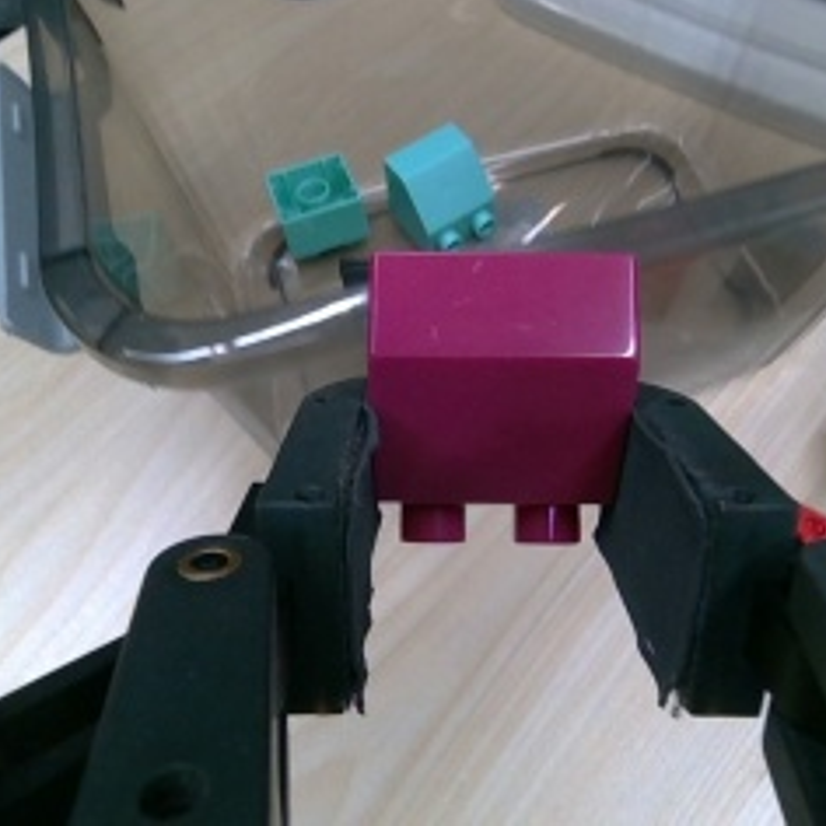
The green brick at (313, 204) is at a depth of 29.0cm.
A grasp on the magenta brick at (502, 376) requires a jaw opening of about 3.3cm.
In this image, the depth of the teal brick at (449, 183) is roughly 28.6cm.
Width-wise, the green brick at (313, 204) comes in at 3.2cm.
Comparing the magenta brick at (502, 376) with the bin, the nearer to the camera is the magenta brick.
